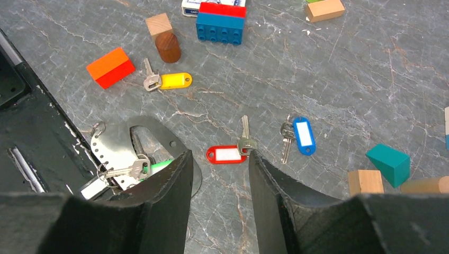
Q: Tapping the white label near column 301, row 125 on its left edge sends it which way, away from the centre or toward the centre of the image?
(a) toward the centre
(b) away from the centre
A: b
Q: If someone said the orange block near column 113, row 67 is to the right of the white label near column 301, row 125 in this photo, would they be right?
(a) yes
(b) no
A: b
Q: If a spotlight sweeping sideways lit the red tag near column 222, row 154 first and then the orange block near column 113, row 67, which way was it moving, right or left?
(a) right
(b) left
A: b
